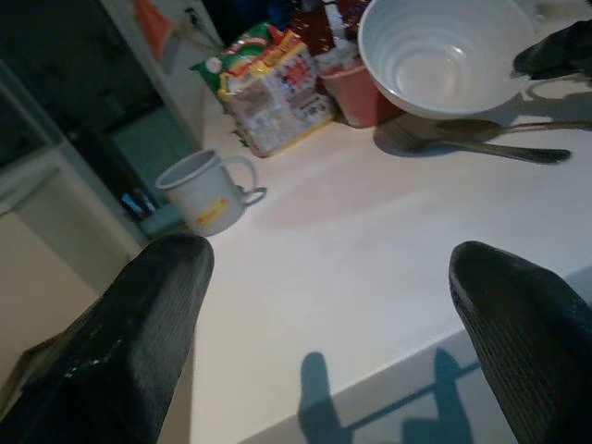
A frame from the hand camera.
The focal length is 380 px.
Which is further off, point 536,63 or point 302,88?
point 302,88

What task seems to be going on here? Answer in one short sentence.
A gripper seems to be getting ready to handle items on a white table, though it isn't clear which one.

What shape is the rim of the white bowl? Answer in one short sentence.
The rim of the bowl is round.

How much greater is the camera distance to the red tub @ 355,88 than to the spoon @ 499,129? In centimeters, please.
12 cm

Order point 274,229 and point 565,195 by distance to the camera: which is closest?
point 565,195

Range to point 410,168? In centimeters, please.
37 cm

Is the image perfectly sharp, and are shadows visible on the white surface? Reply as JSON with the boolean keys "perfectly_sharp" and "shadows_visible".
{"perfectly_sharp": false, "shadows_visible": true}

